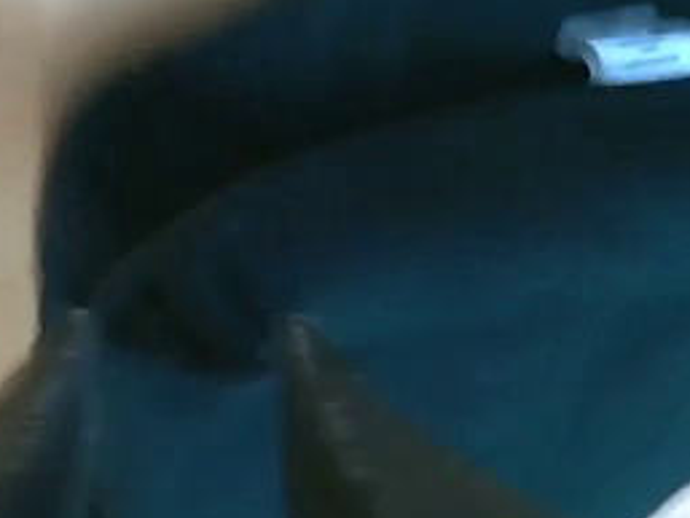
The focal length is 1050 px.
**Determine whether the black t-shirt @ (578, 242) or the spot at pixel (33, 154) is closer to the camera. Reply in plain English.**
In this photo, of the black t-shirt @ (578, 242) and the spot at pixel (33, 154), the one closer to the camera is the spot at pixel (33, 154).

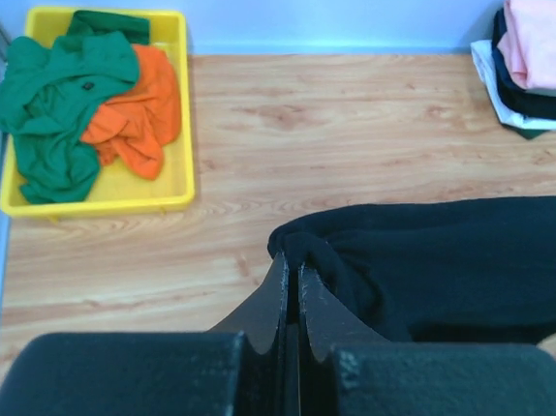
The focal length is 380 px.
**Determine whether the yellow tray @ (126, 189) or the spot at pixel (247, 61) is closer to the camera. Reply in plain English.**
In this photo, of the yellow tray @ (126, 189) and the spot at pixel (247, 61), the one closer to the camera is the yellow tray @ (126, 189).

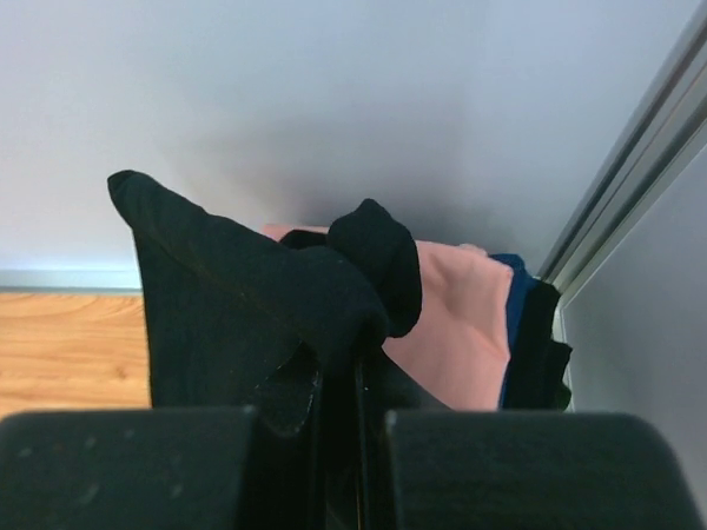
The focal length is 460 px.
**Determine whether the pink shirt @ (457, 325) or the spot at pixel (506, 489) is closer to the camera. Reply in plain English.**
In this photo, of the pink shirt @ (457, 325) and the spot at pixel (506, 489), the one closer to the camera is the spot at pixel (506, 489).

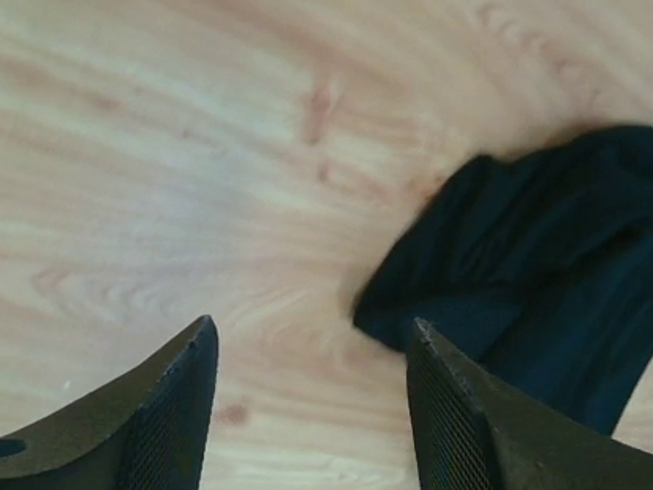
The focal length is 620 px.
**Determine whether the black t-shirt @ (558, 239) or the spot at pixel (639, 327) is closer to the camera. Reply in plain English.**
In this photo, of the black t-shirt @ (558, 239) and the spot at pixel (639, 327), the one closer to the camera is the black t-shirt @ (558, 239).

